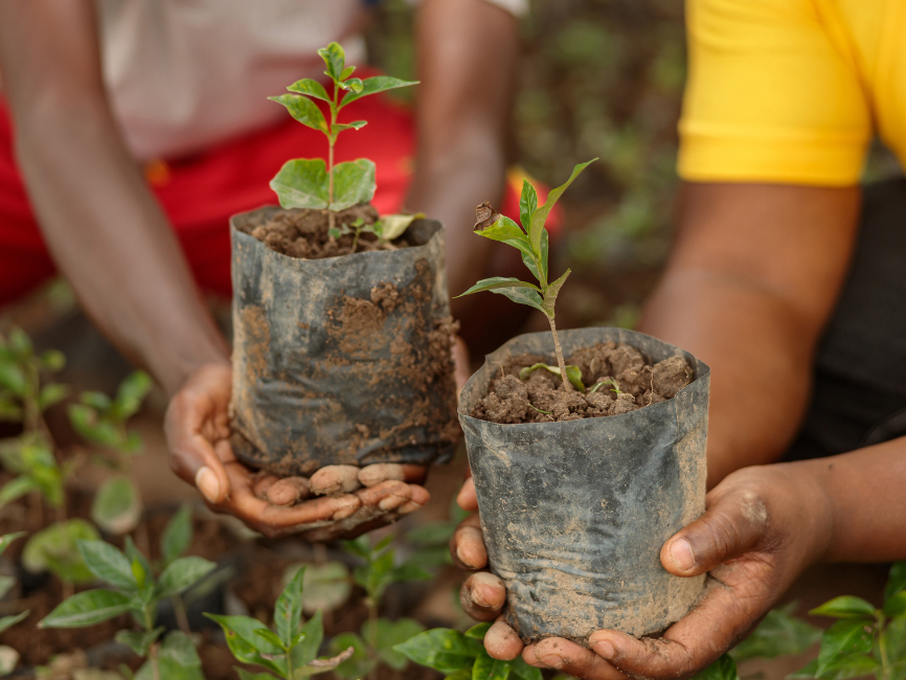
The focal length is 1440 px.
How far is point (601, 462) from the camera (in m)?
0.637
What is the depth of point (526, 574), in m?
0.685
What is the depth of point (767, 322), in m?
0.940
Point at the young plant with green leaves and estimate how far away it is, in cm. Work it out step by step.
Location: (534, 262)
Edge pixels: (521, 186), (563, 387)
Span in pixels = sqrt((563 - 521)^2 + (387 - 186)^2) = 205 px
Real span: about 9.0 cm
Depth = focal length * real span / span in pixels = 1440 * 9.0 / 205 = 63.2 cm
